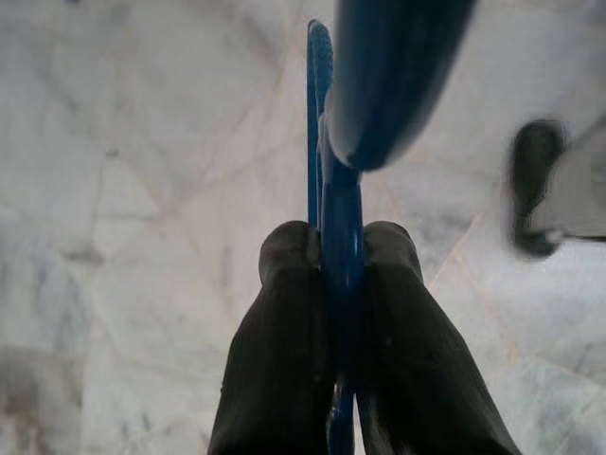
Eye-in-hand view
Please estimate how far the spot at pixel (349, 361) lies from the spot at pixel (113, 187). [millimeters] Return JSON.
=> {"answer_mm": 814}
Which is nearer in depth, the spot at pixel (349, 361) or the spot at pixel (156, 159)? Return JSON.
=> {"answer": "spot at pixel (349, 361)"}
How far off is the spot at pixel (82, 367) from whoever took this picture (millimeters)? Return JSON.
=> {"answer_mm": 897}
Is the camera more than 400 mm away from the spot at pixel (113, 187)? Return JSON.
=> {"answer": true}
